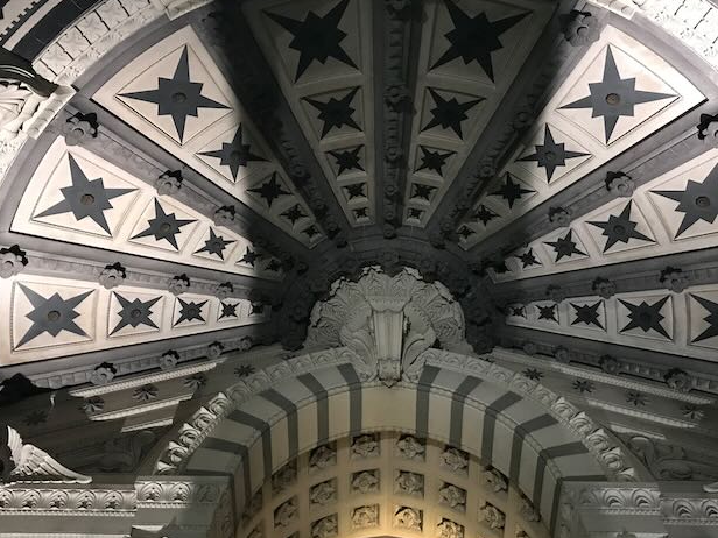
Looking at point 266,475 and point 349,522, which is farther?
point 349,522

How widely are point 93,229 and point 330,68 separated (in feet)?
8.04

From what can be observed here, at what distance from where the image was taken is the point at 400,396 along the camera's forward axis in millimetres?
7412

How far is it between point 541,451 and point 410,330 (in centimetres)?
167

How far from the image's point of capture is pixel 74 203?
249 inches

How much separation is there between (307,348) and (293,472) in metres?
1.29

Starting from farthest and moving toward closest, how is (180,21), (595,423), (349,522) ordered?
(349,522) → (595,423) → (180,21)

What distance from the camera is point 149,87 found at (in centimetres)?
595

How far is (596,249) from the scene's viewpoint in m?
6.94

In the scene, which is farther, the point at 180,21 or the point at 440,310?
the point at 440,310

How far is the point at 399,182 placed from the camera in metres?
7.02

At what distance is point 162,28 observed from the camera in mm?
5613

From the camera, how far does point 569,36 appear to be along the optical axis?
18.5 feet

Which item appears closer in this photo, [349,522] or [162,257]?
[162,257]

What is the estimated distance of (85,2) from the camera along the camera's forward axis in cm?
540

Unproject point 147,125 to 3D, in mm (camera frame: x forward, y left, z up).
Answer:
(6123, 1704, 1159)

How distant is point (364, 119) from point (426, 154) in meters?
0.67

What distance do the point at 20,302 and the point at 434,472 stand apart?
4.40 metres

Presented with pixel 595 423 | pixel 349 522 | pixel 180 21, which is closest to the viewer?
pixel 180 21

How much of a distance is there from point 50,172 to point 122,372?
81.3 inches

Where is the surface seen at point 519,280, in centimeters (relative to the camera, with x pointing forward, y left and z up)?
(741, -155, -11)

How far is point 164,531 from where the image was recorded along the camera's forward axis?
5700mm

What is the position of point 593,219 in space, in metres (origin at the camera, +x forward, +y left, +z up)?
(6.76, -2.07, 0.44)
